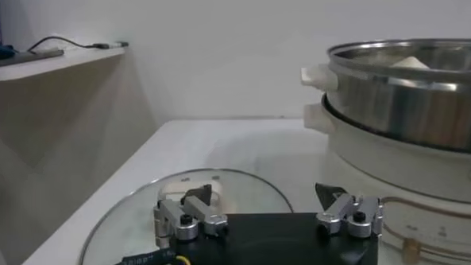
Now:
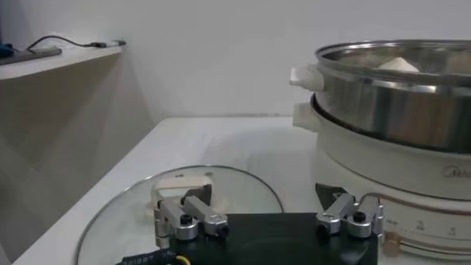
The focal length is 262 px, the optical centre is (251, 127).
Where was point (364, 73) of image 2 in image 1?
[379, 71]
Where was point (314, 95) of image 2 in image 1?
[325, 96]
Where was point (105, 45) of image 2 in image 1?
[107, 46]
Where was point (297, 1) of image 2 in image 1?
[303, 1]
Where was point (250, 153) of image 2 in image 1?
[257, 156]
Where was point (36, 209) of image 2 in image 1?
[36, 214]
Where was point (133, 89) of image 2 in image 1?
[136, 91]
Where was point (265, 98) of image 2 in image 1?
[270, 99]
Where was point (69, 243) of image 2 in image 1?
[72, 251]
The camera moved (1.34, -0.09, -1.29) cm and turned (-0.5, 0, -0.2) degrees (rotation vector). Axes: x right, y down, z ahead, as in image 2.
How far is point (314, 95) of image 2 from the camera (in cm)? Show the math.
Same point in image 1: (325, 96)
Lens distortion: small
Without the rotation = (325, 96) rotated by (0.5, 0, 0.2) degrees = (325, 94)
Disparity in x = 325 - 314 = 11 px
Pixels from centre = 325 - 251 = 74 px
Depth = (focal length * move right - pixels from centre * move ahead) / disparity = (262 * 1.34 - 74 * (-1.29)) / 11 = (351.08 - (-95.46)) / 11 = 446.54 / 11 = 40.6 cm
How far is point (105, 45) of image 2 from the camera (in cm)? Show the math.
Same point in image 1: (107, 46)
Lens distortion: small
Without the rotation = (107, 46) rotated by (0.5, 0, 0.2) degrees = (107, 43)
Disparity in x = 107 - 105 = 2 px, too small to triangulate
Estimated depth ≈ 65.8 cm
